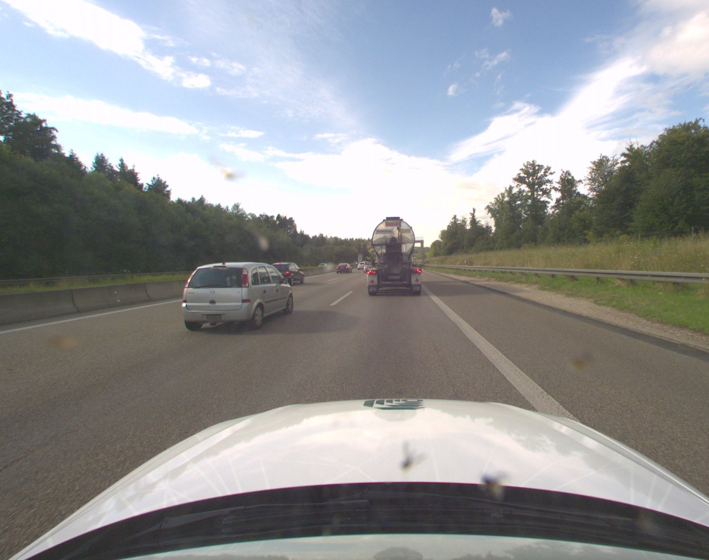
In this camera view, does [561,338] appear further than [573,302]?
No

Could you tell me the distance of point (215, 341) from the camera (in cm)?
767

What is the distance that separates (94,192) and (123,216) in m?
3.83

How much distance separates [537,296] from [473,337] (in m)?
8.31

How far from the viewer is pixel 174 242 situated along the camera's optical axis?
5493 centimetres

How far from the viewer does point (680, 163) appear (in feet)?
140

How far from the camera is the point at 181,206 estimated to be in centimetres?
5995

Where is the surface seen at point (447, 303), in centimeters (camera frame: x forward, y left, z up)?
(1274, -336, -82)

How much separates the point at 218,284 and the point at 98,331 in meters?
3.79

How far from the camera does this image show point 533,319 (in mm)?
8880

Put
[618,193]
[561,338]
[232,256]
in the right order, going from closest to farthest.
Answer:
1. [561,338]
2. [618,193]
3. [232,256]

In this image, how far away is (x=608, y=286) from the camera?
1281cm

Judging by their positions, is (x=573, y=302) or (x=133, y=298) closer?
(x=573, y=302)

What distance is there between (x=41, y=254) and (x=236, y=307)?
40.3 meters

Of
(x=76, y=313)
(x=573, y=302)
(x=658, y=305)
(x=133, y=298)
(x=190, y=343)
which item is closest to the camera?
(x=190, y=343)

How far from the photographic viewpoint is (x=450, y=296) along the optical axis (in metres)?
15.1

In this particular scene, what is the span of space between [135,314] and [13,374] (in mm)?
6839

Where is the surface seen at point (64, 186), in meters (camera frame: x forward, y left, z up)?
(39.32, 28.93, 9.41)

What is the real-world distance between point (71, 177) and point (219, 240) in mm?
25927

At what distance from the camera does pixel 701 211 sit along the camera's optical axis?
39425mm

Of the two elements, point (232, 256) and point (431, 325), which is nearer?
point (431, 325)

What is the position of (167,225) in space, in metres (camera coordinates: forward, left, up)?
(53.04, 25.50, 7.60)

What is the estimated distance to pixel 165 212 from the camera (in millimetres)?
55844
